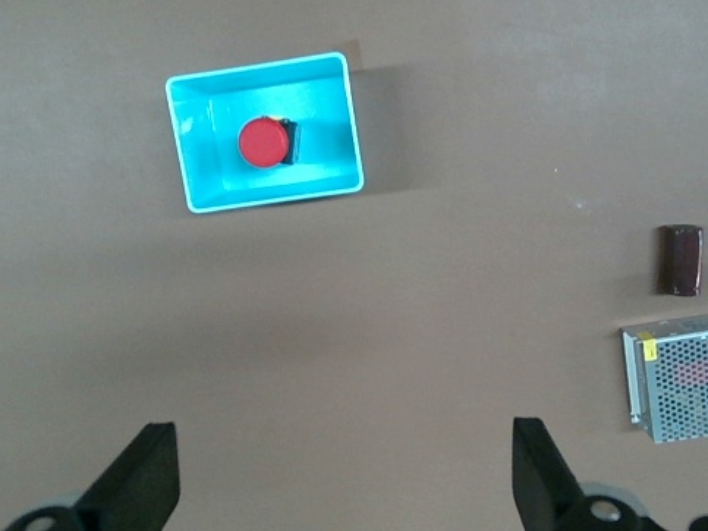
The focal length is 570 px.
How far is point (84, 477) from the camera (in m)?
0.57
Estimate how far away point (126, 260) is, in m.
0.54
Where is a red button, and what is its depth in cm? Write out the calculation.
Position in the image: (264, 138)
Endpoints: (239, 143), (289, 143)
Apparent size = 289 - 239 = 50 px
Actual size ~ 3.8 cm
Distance = focal length * actual size / apparent size = 570 * 3.8 / 50 = 43.3 cm
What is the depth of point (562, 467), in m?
0.12
